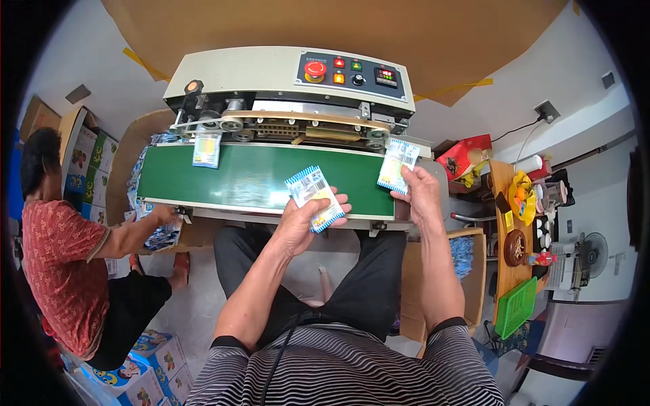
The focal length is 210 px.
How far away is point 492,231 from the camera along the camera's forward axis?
1183mm

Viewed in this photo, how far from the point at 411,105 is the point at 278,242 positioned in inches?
14.58

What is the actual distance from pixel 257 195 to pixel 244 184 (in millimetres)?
39

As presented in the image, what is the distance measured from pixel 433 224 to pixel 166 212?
0.81 meters

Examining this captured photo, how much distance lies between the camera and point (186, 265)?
36.00 inches

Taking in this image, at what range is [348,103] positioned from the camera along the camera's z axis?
368 millimetres

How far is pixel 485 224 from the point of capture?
3.842ft

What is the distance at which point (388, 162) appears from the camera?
1.360 feet

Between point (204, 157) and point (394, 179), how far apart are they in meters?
0.40

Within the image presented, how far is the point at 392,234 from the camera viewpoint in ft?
2.04

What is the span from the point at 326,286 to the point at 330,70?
807 millimetres

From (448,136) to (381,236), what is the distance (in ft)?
2.00

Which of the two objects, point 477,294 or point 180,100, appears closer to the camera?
point 180,100

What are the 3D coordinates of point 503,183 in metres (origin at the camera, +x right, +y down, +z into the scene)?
(0.819, -0.070, 0.704)

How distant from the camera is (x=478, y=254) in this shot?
636 millimetres

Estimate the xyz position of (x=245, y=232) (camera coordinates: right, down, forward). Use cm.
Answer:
(-25.6, 10.5, 60.9)

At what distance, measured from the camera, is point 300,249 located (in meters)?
0.36

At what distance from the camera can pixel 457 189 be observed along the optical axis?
1.05m

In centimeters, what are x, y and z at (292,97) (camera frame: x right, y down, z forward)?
(-6.6, -19.3, 35.7)

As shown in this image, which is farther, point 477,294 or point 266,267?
point 477,294
